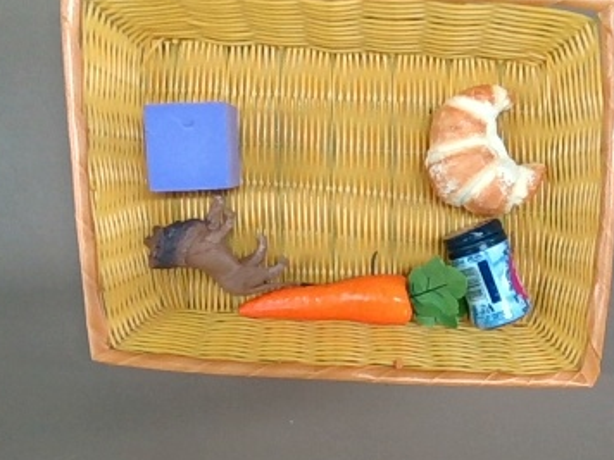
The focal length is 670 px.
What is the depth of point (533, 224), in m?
0.545
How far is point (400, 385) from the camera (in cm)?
56.9
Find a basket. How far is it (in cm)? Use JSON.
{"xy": [335, 69], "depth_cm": 52.8}
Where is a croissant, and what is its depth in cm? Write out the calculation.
Position in the image: (476, 178)
Edges: (450, 100), (506, 211)
Span in the image = √((506 - 450)² + (211 - 100)²) = 124 px
Actual span ≈ 9.4 cm
Depth = focal length × actual span / span in the image = 670 × 9.4 / 124 = 50.8 cm
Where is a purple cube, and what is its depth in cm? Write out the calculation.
Position in the image: (194, 140)
Edges: (146, 148), (239, 145)
Span in the image = √((239 - 146)² + (148 - 145)²) = 93 px
Actual span ≈ 6.7 cm
Depth = focal length × actual span / span in the image = 670 × 6.7 / 93 = 48.3 cm
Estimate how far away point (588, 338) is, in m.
0.509
